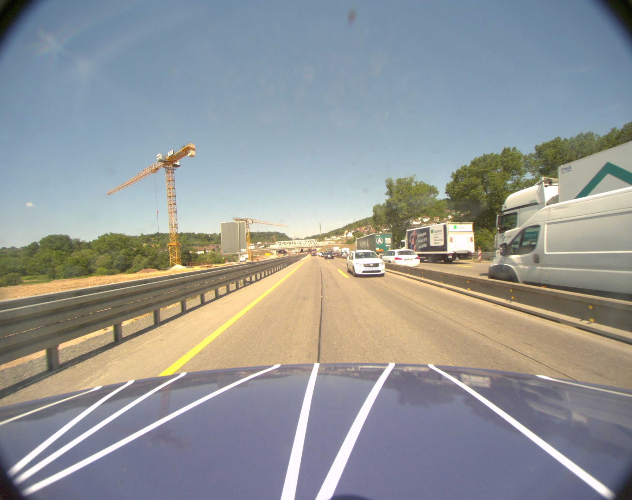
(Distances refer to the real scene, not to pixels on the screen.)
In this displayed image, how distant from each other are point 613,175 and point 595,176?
401 millimetres

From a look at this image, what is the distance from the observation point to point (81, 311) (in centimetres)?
352

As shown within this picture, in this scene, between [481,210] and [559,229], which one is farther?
[481,210]

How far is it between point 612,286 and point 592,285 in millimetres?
283

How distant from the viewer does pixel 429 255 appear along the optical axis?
2128 cm

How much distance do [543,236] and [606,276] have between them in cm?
145

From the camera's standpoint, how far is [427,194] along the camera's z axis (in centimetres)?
6418

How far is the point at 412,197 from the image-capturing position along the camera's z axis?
60.6m

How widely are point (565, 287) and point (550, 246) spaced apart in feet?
2.98

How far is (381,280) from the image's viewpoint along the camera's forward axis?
11.7m

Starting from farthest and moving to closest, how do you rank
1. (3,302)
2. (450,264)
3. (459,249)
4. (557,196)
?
(450,264) > (459,249) > (3,302) > (557,196)

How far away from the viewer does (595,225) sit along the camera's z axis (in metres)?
4.16

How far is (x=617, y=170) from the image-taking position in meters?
5.97

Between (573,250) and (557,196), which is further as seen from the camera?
(557,196)

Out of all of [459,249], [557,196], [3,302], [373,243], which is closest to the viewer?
[557,196]

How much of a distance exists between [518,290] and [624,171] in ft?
15.0

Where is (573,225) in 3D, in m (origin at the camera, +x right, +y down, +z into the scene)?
(5.22, -0.55, 4.51)

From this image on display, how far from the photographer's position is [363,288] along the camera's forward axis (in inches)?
369

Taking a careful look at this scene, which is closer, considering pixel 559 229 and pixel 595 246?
pixel 595 246

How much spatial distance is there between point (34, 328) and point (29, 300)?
13.2 m

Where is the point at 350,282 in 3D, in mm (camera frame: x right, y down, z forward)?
(1707, 1513, 11340)

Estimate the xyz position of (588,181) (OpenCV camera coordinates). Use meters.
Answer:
(8.07, -2.12, 6.60)

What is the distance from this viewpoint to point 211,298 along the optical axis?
29.3 ft
